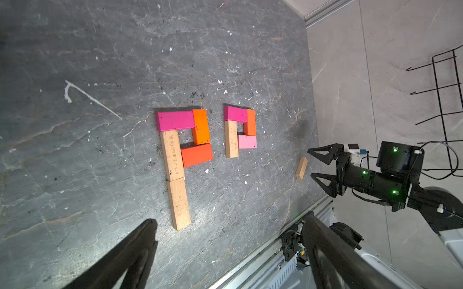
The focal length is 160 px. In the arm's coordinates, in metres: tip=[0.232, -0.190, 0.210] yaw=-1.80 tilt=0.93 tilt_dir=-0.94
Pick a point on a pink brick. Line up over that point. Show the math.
Pink brick: pixel (172, 121)
Where the gripper would land: (144, 193)
Error right in the image ≈ 0.028 m
Error up in the image ≈ 0.105 m
Image right, in the arm's axes = (cos(yaw), sin(yaw)) = (cos(-1.80), sin(-1.80)) = (-0.227, -0.974)
Image up, in the arm's axes = (-sin(yaw), cos(yaw)) = (0.974, -0.227)
Move = error right × image right + error up × image up = 0.028 × (-0.227, -0.974) + 0.105 × (0.974, -0.227) = (0.096, -0.051) m
Target = tip + move = (0.232, -0.190) + (0.096, -0.051) = (0.328, -0.241) m
Distance to move = √(0.096² + (-0.051)²) = 0.109 m
Lined up before moving (within 0.02 m)? 0.109 ≥ 0.02, so no
